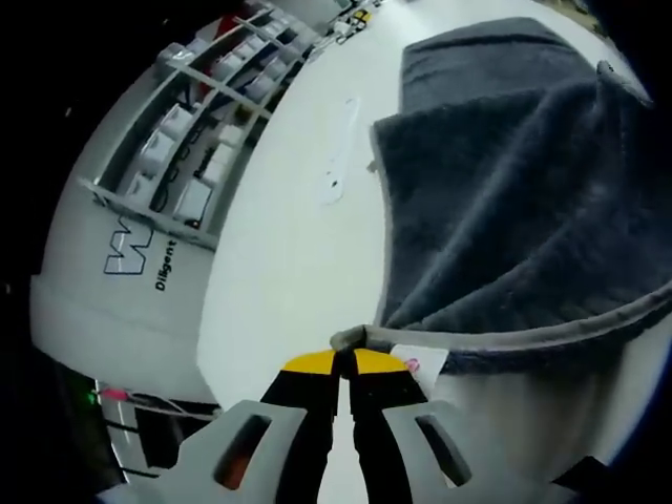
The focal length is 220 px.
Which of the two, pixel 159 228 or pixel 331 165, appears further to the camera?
pixel 159 228

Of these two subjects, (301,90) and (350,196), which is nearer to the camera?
(350,196)

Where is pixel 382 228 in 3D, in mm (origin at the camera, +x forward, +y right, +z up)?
(235, 46, 24)

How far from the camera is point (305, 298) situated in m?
0.289

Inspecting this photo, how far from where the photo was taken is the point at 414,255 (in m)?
0.174

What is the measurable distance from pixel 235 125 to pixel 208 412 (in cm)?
337.8

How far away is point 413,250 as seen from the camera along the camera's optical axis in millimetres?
176

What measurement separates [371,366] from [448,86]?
0.319m

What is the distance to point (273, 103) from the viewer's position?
8.350 feet

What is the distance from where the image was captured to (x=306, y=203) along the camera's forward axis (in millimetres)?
365

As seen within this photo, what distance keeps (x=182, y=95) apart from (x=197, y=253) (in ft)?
6.883

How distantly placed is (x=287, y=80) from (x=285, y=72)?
16.48 inches

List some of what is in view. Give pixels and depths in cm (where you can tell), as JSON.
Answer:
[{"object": "grey towel", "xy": [504, 200]}, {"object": "white table", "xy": [284, 252], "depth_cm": 36.3}]

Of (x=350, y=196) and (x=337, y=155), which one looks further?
(x=337, y=155)

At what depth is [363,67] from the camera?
425 millimetres

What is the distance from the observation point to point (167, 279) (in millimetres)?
1741

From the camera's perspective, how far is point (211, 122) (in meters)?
2.123

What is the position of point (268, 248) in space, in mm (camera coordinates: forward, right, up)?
(412, -136, 6)
